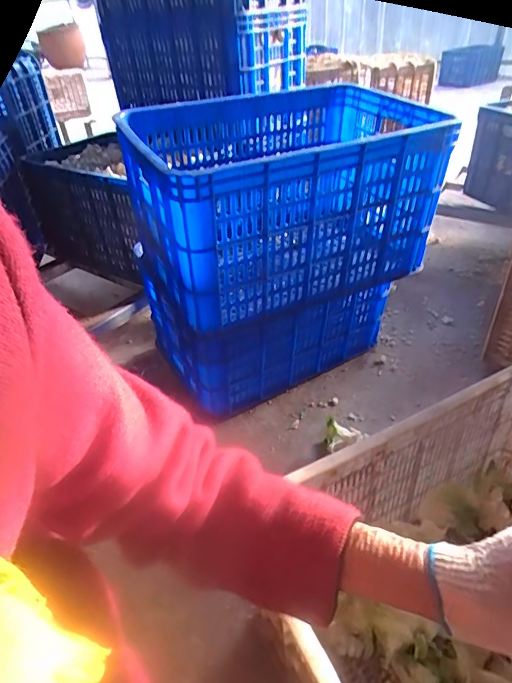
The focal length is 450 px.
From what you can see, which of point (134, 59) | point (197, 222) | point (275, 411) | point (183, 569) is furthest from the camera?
point (134, 59)

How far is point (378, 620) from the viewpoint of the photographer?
0.573m

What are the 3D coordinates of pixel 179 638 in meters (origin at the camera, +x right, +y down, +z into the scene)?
(-0.111, 0.432, 0.650)

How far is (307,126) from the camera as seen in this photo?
1.016 m

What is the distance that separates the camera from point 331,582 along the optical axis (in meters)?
0.311

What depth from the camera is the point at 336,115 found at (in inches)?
41.90

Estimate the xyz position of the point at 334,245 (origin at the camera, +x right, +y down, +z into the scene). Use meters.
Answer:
(0.136, -0.167, 0.778)

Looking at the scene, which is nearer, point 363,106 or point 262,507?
point 262,507

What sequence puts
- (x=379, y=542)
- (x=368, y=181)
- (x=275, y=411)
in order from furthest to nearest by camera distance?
(x=275, y=411) → (x=368, y=181) → (x=379, y=542)

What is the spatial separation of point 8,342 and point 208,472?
8.33 inches

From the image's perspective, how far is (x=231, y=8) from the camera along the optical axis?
1.091m

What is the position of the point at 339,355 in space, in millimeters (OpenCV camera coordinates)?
(205, 35, 1098)

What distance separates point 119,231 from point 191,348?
0.400 metres

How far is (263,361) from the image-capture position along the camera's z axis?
3.036ft

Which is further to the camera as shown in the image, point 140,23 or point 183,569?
point 140,23

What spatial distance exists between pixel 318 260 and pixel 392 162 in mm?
199

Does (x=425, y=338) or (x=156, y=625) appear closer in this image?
(x=156, y=625)

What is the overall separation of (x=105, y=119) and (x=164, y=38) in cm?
98.0

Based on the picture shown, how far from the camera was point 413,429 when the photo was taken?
0.593 m

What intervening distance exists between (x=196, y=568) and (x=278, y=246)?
49.6cm

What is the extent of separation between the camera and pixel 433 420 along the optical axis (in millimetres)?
601

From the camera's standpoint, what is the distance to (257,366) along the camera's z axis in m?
0.933

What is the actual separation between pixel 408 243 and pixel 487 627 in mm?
722
